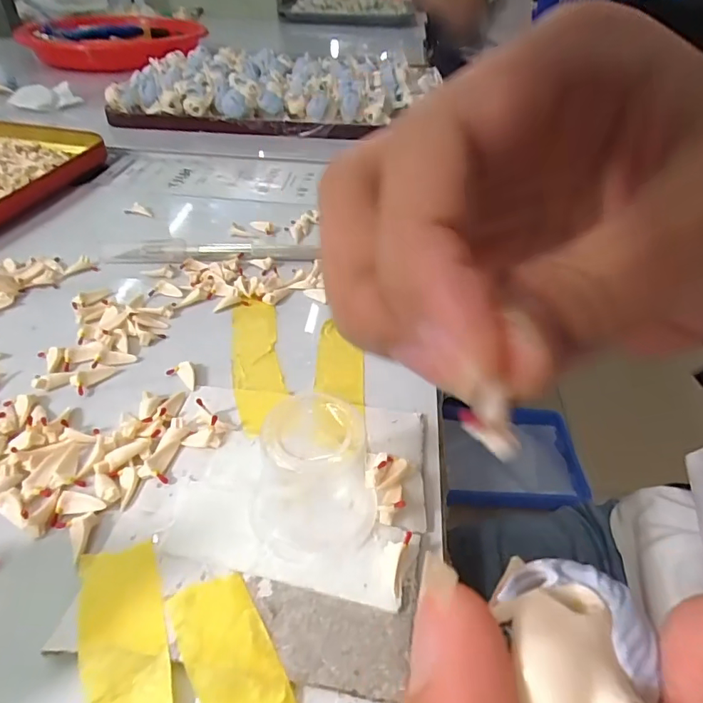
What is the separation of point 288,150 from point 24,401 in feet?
0.962

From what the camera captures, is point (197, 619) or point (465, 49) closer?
point (197, 619)

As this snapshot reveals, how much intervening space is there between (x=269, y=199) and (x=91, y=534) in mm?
243

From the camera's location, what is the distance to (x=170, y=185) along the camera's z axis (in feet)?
1.109

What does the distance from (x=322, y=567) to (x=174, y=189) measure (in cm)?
28.9

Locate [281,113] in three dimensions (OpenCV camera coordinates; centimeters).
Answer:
(-6.2, -20.9, 42.5)

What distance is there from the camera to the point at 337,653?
0.398ft

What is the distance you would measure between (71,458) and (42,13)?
0.835 m

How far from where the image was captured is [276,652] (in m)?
0.121

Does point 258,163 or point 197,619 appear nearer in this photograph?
point 197,619

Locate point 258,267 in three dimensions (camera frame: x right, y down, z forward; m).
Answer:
(-0.050, -0.045, 0.259)

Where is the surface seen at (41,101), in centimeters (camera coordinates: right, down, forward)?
(-28.0, -22.6, 43.8)

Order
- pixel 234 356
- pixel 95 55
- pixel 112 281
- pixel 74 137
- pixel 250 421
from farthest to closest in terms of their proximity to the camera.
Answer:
pixel 95 55, pixel 74 137, pixel 112 281, pixel 234 356, pixel 250 421

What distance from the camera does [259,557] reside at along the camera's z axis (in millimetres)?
135

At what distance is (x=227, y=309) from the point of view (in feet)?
0.756

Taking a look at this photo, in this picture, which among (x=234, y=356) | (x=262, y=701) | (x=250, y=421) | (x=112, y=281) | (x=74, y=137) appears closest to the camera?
(x=262, y=701)

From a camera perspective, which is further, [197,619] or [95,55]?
[95,55]

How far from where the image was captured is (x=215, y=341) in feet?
0.708

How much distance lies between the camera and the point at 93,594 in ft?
0.425

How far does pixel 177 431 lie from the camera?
16.7cm

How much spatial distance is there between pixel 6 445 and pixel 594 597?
182mm

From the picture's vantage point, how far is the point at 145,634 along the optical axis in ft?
0.399
